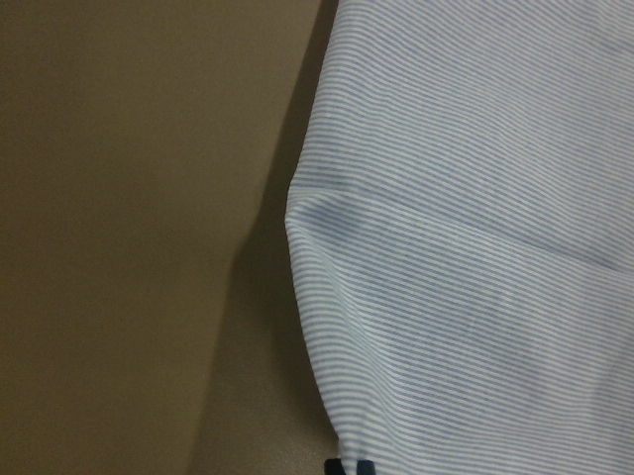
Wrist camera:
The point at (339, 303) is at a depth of 0.182 m.
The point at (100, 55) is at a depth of 0.187 m.
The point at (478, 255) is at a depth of 0.210 m.
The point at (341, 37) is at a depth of 0.200 m.
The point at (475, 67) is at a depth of 0.217 m.
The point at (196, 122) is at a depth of 0.194 m.
